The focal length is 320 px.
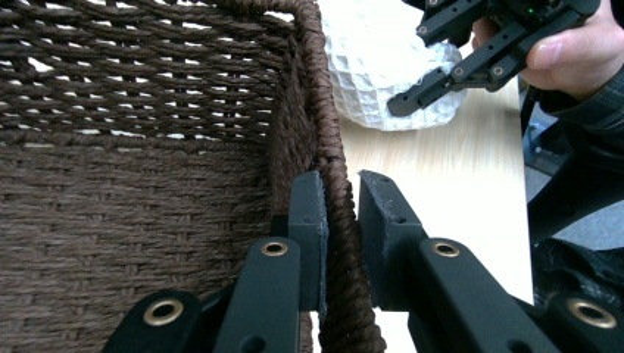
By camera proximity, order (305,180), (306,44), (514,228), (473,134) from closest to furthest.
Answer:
(305,180), (306,44), (514,228), (473,134)

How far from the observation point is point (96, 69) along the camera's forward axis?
0.612 ft

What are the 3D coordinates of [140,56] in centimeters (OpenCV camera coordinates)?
(-9.8, -6.9, 18.1)

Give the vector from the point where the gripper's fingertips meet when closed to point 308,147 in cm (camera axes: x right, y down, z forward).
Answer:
(-1.1, -1.9, 1.8)

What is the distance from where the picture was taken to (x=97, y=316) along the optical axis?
17.2 cm

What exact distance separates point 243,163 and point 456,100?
0.541ft

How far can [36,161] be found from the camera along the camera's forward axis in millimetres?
207

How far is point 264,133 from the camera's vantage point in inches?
9.33

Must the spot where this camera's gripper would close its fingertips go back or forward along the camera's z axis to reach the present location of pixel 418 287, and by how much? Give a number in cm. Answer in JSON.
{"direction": "back", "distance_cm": 4.3}

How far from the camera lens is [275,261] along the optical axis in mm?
66

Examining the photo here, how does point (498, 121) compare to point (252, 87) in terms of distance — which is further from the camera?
point (498, 121)

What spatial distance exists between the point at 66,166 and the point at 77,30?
9.0 centimetres

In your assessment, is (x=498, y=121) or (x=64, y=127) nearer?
(x=64, y=127)

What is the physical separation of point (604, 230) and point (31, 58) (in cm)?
150.5

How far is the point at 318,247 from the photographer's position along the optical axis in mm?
77

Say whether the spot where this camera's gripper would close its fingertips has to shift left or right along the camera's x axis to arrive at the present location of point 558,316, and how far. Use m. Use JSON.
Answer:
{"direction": "right", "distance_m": 0.033}

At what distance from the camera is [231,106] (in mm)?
217

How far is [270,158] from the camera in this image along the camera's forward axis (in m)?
0.229

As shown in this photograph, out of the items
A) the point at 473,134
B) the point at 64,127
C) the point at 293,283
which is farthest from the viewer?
the point at 473,134

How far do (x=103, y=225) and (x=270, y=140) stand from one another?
0.118 metres

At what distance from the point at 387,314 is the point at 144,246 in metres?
0.159

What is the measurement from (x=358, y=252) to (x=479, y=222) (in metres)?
0.212

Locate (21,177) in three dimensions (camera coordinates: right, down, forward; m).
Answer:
(-0.184, 0.000, 0.200)

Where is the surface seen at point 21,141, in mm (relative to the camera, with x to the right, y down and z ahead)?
(-193, -23, 210)

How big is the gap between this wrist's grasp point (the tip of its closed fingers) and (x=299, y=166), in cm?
4.7

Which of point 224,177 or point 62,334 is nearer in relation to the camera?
point 62,334

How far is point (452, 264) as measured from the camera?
0.064 metres
